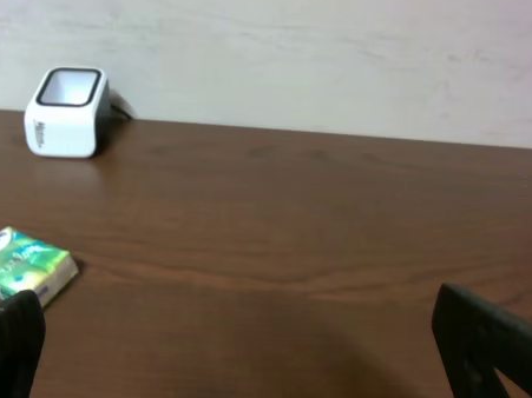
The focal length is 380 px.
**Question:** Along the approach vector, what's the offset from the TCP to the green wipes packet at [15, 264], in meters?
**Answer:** The green wipes packet at [15, 264]: 0.163 m.

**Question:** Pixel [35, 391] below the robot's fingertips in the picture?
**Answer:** Yes.

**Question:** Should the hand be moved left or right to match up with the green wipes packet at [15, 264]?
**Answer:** Looks like left.

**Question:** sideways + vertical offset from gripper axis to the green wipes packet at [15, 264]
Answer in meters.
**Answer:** Go 0.164 m to the left and 0.103 m down.

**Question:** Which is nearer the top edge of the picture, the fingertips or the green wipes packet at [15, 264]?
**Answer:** The green wipes packet at [15, 264] is closer to the top edge than the fingertips.

